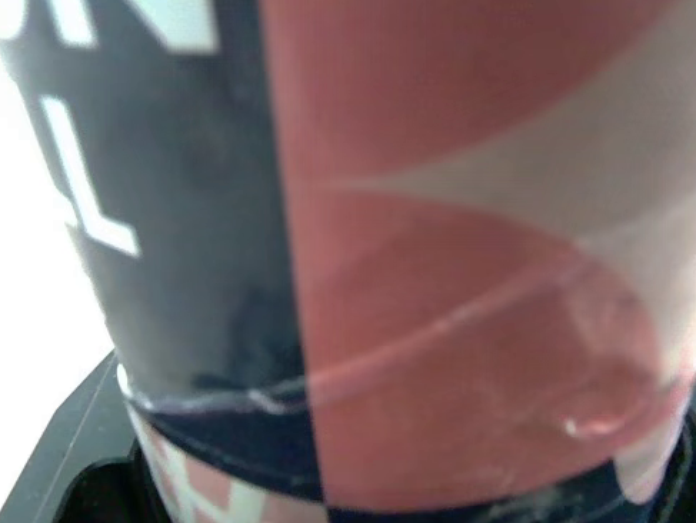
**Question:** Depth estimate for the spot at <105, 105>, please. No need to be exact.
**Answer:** Maybe 5cm.

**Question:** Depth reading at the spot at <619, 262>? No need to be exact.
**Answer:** I'd say 5cm.

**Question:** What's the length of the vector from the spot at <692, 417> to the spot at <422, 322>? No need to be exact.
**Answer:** Around 4cm, point to point.

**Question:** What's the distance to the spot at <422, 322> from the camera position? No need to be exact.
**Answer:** 5cm from the camera.

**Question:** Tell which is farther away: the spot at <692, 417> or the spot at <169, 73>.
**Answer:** It would be the spot at <692, 417>.

